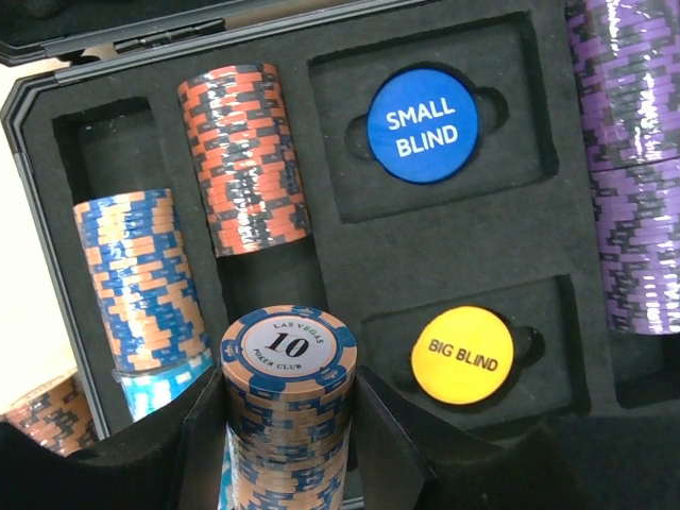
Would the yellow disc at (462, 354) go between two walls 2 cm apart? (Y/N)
N
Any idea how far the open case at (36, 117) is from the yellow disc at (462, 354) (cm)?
The distance is about 20.9 cm.
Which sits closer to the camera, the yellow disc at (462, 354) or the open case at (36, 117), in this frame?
Going with the open case.
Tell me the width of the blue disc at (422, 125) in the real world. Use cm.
I'd put it at 4.9 cm.
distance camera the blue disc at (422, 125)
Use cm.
Maybe 20.0 cm.
